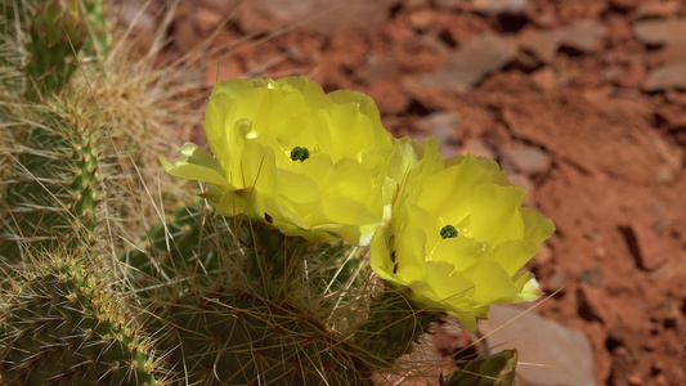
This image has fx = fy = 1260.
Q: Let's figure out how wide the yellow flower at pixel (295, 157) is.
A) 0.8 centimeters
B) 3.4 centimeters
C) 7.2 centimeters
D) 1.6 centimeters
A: C)
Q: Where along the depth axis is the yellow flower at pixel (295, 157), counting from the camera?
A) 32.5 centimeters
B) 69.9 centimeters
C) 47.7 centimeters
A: C)
